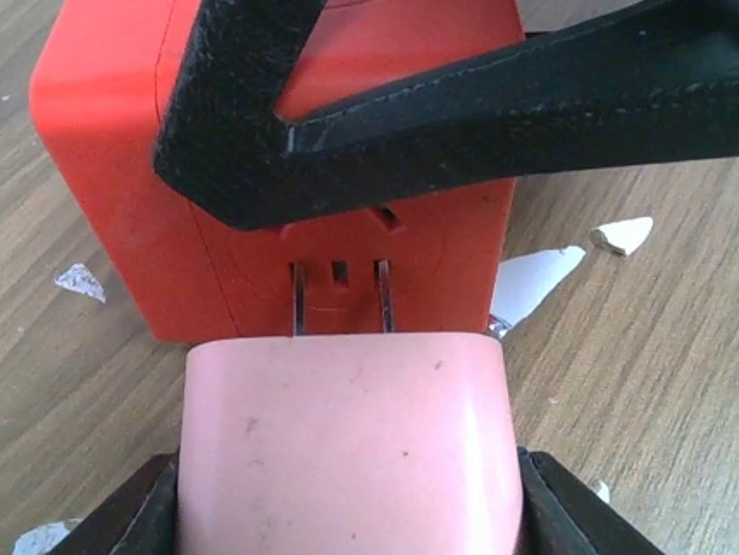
**Question:** Give me the range from the camera to the point at (605, 286). Report lengths in meters.
**Answer:** 0.131 m.

**Question:** Can you tell me which is farther away, the point at (21, 433) or the point at (52, 207)?
**Answer:** The point at (52, 207).

**Question:** How far from the camera would you say the point at (105, 300) is? Report lengths in meters.
**Answer:** 0.133 m.

**Question:** How far does the point at (223, 362) lie from the point of view of this shot? Report lengths in meters.
**Answer:** 0.082 m.

